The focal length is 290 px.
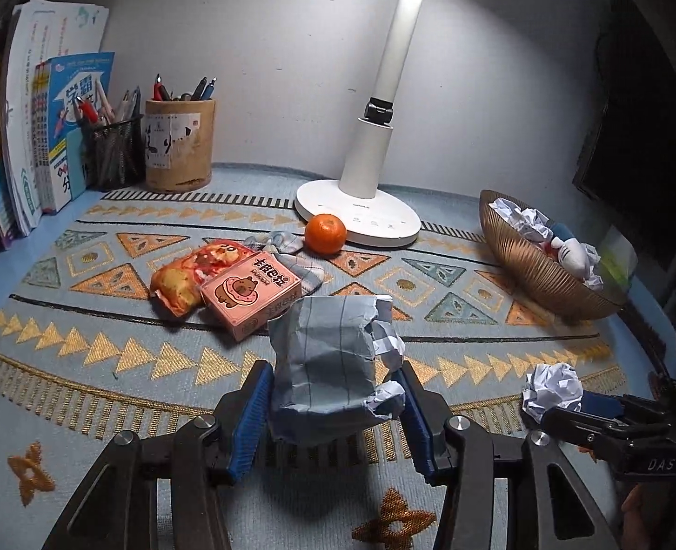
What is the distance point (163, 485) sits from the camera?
87 mm

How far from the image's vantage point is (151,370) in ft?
0.439

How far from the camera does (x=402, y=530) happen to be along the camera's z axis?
3.74 inches

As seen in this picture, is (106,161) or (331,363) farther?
(106,161)

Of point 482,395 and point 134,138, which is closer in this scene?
point 482,395

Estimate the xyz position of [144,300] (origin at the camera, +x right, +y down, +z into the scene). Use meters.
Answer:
(-0.140, 0.016, 0.173)

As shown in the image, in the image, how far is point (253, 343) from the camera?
171 millimetres

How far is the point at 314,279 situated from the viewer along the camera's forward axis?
222 millimetres

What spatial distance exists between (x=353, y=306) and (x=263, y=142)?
361 mm

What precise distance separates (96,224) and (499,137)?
0.597 metres

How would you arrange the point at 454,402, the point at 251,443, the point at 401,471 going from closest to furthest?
the point at 251,443 → the point at 401,471 → the point at 454,402

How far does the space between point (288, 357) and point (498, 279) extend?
12.33 inches

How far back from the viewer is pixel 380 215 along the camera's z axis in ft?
1.089

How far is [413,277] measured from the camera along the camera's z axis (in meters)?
0.273

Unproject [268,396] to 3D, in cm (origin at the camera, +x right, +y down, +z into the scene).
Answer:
(-2.6, 4.5, 9.9)

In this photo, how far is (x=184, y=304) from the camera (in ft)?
0.525

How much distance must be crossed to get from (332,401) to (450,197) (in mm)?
459

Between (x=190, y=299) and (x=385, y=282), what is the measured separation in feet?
0.536

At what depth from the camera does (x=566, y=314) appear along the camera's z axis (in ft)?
0.850

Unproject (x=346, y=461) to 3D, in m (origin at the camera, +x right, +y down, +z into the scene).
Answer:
(0.005, 0.094, 0.123)

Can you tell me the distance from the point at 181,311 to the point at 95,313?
78mm

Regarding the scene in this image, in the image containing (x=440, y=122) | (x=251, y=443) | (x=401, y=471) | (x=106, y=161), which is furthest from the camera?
(x=440, y=122)
